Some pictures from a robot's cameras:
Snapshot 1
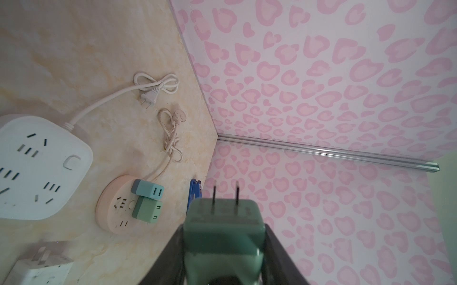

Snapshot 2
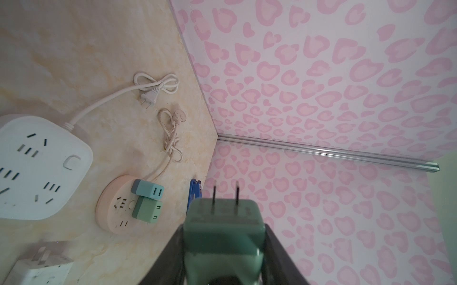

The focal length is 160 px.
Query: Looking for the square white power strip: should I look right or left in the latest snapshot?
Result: left
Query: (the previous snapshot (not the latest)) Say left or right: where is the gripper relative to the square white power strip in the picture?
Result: right
